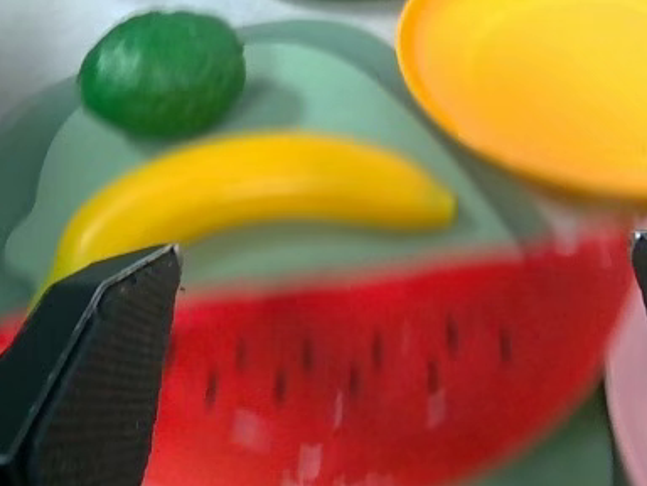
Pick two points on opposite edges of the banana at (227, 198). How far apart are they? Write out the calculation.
Real span ≈ 13.3 cm
Edges: (67, 225), (418, 168)
Span in the image = √((418 − 67)² + (225 − 168)²) = 356 px
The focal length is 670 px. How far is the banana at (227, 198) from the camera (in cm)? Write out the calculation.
Depth = focal length × real span / span in the image = 670 × 13.3 / 356 = 25.0 cm
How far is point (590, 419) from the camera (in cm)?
20.2
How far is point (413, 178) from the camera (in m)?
0.254
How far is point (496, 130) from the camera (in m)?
0.288
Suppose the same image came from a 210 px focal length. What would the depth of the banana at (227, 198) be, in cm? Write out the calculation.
Depth = focal length × real span / span in the image = 210 × 13.3 / 356 = 7.8 cm
